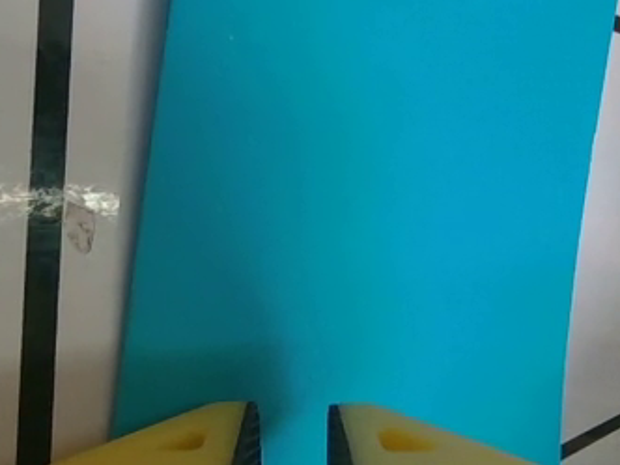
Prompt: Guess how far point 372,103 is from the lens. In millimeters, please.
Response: Point 372,103 sits about 111 millimeters away.

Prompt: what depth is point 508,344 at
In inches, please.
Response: The camera is 5.8 inches from point 508,344.

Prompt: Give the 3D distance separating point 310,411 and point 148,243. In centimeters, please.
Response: I'd say 3.9 centimeters.

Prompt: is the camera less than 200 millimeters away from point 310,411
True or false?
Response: True.

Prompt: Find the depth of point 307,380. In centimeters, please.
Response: The depth is 10.8 centimeters.

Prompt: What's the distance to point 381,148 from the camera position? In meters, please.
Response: About 0.114 meters.

